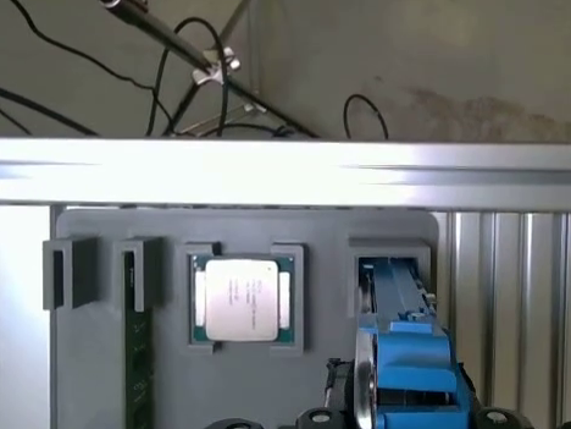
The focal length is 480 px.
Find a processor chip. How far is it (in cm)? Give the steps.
Position in the image: (243, 311)
Opposite edges: (245, 259), (245, 341)
Apparent size = 341 - 259 = 82 px
Physical size: about 4.3 cm
Distance = focal length * physical size / apparent size = 480 * 4.3 / 82 = 25.2 cm
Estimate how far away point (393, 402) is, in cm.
10.3
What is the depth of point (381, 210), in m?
0.264
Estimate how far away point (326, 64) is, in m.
1.085
